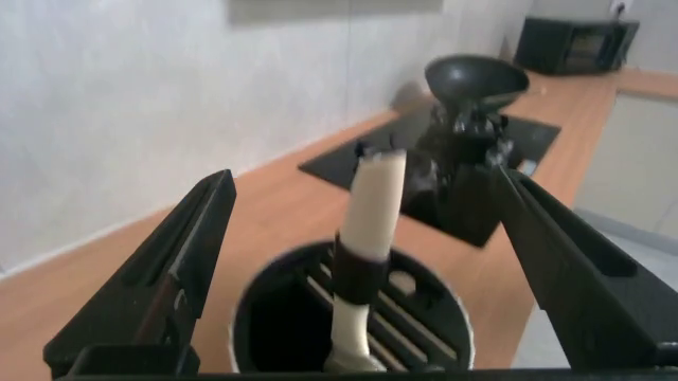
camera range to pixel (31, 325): 38 cm
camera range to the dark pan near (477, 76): 100 cm
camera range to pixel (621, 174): 141 cm
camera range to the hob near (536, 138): 90 cm
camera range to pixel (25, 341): 36 cm
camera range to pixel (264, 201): 62 cm
